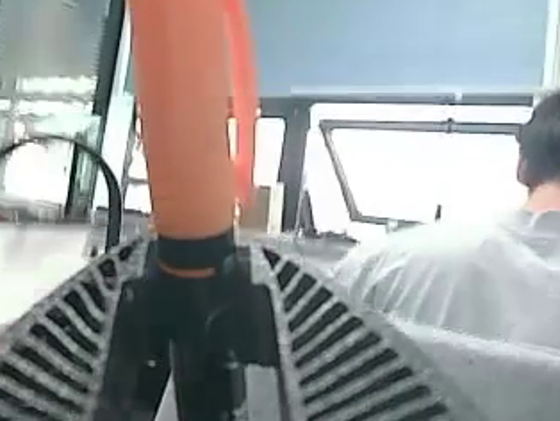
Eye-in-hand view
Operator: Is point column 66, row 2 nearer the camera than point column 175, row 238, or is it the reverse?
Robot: Point column 175, row 238.
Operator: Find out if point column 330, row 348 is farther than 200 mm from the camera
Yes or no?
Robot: No.
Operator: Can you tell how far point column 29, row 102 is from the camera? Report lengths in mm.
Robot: 3047 mm.
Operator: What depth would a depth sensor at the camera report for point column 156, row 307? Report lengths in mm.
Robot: 126 mm.
